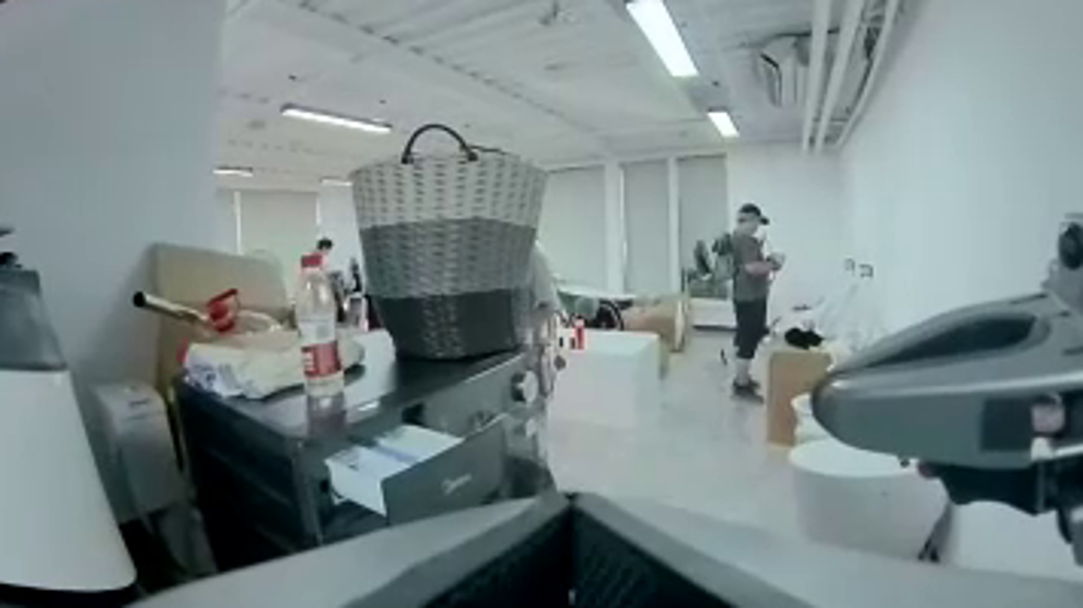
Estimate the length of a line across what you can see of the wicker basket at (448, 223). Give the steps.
Actual size ≈ 35.4 cm
Opposite edges: (363, 241), (530, 241)
Size in pixels = 530 - 363 = 167 px
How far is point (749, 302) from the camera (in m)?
3.707
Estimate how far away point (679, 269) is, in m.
4.900
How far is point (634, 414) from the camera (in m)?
3.080
